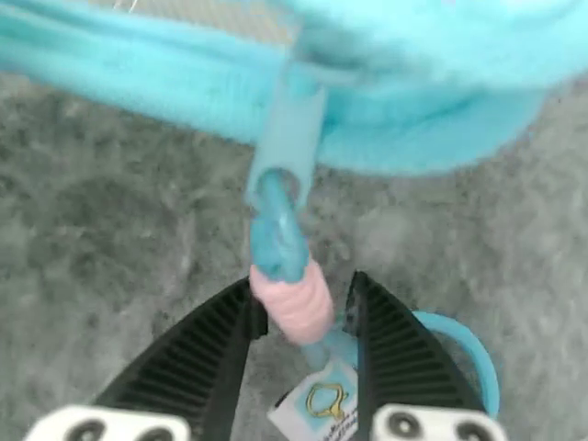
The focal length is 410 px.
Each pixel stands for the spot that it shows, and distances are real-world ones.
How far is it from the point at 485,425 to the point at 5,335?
0.131 m

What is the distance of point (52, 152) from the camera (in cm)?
12.8

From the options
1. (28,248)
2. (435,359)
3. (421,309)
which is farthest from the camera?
(421,309)

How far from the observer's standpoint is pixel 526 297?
15.8 centimetres

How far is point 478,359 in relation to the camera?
0.150 metres

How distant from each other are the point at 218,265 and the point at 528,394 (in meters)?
0.125

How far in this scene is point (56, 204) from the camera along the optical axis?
5.03 inches

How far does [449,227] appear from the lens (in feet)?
0.501

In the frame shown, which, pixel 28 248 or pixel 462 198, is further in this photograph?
pixel 462 198

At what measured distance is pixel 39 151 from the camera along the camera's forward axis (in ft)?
0.419

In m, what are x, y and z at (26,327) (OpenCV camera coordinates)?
(-0.083, 0.032, 0.125)

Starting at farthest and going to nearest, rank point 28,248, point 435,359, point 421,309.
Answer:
1. point 421,309
2. point 28,248
3. point 435,359

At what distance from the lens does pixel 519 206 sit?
16.0cm

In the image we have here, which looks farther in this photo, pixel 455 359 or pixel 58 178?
pixel 455 359

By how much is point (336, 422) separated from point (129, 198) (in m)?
0.100

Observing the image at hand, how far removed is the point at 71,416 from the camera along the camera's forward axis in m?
0.072

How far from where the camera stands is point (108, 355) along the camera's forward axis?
0.129 m

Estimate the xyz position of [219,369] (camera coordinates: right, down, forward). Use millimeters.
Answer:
(-19, 33, 93)

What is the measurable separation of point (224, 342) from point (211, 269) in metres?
0.038

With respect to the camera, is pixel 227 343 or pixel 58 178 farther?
pixel 58 178

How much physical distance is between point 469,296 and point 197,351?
0.337 ft

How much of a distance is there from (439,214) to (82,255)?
122 mm

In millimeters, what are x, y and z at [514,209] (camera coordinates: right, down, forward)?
(81, -4, 159)
